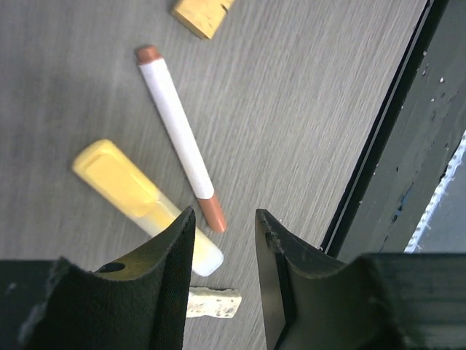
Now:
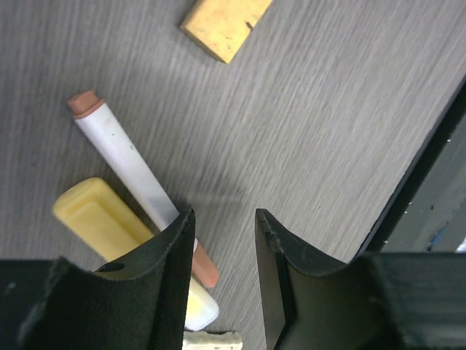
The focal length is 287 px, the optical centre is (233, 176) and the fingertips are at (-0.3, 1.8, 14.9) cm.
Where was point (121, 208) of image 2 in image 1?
[130, 164]
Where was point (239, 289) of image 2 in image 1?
[235, 246]
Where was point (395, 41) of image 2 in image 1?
[343, 21]
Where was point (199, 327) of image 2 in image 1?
[206, 272]
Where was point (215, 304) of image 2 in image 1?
[219, 251]
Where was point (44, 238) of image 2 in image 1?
[67, 193]
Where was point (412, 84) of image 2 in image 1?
[363, 58]
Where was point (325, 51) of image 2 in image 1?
[287, 30]
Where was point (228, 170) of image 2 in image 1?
[217, 132]
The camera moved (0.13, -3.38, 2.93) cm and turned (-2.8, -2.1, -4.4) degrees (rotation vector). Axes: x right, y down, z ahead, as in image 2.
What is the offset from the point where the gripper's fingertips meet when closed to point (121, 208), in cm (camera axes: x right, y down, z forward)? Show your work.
Same point in image 1: (130, 164)
Lens distortion: small
With the camera's turn undone = (130, 164) rotated by (2.8, 2.1, 4.4) degrees = (143, 143)
Parallax in y = 143 - 208 = -65 px
Pixels from centre = 143 - 176 = -33 px
Depth = (focal length * move down - pixels from centre * move ahead) / parallax = (287 * (-3.38) - (-33) * 2.93) / (-65) = (-970.06 - (-96.69)) / (-65) = -873.37 / (-65) = 13.4 cm
Right of the camera = (x - centre x) * depth / focal length = (121 - 233) * 13.4 / 287 = -5.2 cm
Down from the camera = (y - centre y) * depth / focal length = (208 - 176) * 13.4 / 287 = 1.5 cm
From the fingertips = (right, down, depth) - fingertips = (-5.2, 1.5, 13.4) - (-0.3, 1.8, 14.9) = (-4.9, -0.3, -1.5) cm
Would the fingertips close on that exact spot? maybe
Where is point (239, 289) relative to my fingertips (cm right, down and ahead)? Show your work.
Same point in image 1: (235, 246)
Lens distortion: small
With the camera's turn undone = (235, 246) rotated by (2.8, 2.1, 4.4) degrees = (241, 232)
Parallax in y = 232 - 289 = -57 px
Pixels from centre = 232 - 176 = 56 px
Depth = (focal length * move down - pixels from centre * move ahead) / parallax = (287 * (-3.38) - 56 * 2.93) / (-57) = (-970.06 - 164.08) / (-57) = -1134.14 / (-57) = 19.9 cm
Right of the camera = (x - centre x) * depth / focal length = (239 - 233) * 19.9 / 287 = 0.4 cm
Down from the camera = (y - centre y) * depth / focal length = (289 - 176) * 19.9 / 287 = 7.8 cm
From the fingertips = (right, down, depth) - fingertips = (0.4, 7.8, 19.9) - (-0.3, 1.8, 14.9) = (0.7, 6.0, 5.0) cm
Would the fingertips close on that exact spot? no
